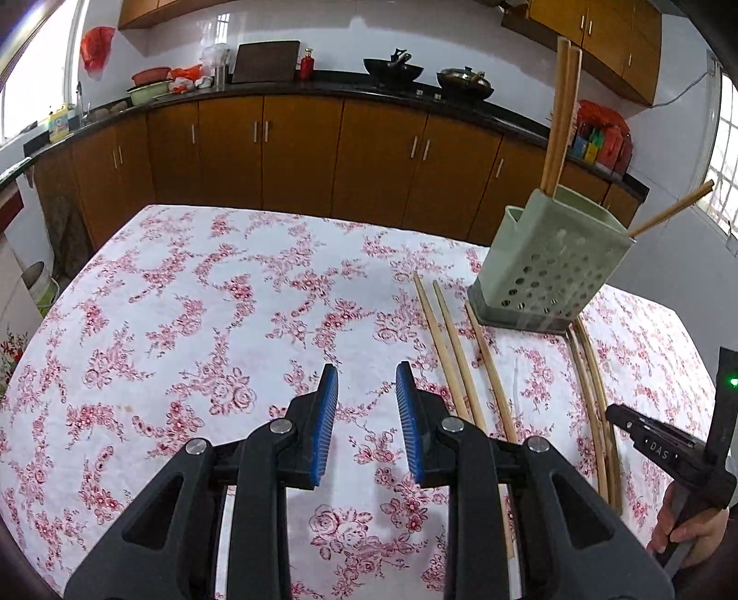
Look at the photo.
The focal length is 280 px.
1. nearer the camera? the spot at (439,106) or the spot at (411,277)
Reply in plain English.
That would be the spot at (411,277).
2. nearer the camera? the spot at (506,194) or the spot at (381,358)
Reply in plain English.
That would be the spot at (381,358).
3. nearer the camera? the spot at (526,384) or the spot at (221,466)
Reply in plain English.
That would be the spot at (221,466).
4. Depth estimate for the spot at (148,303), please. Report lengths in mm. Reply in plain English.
Looks like 213 mm.
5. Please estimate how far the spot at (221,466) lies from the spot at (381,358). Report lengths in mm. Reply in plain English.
I'd say 168 mm.
